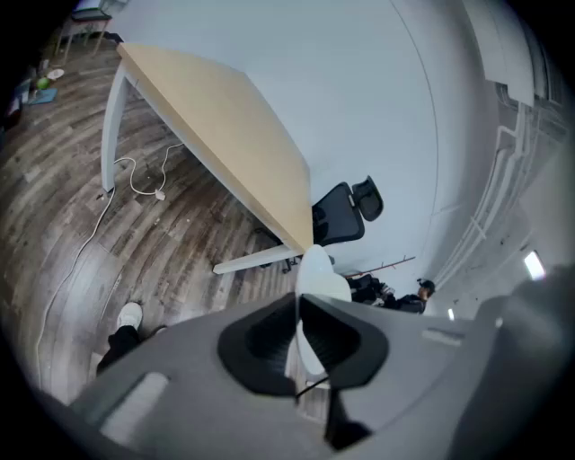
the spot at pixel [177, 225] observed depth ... 75 cm
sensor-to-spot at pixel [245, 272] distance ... 113 cm
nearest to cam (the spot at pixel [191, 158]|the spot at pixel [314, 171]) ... The spot at pixel [191, 158]
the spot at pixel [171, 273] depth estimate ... 63 cm
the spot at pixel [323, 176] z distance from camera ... 131 cm
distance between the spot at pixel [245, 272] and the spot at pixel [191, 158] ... 111 cm
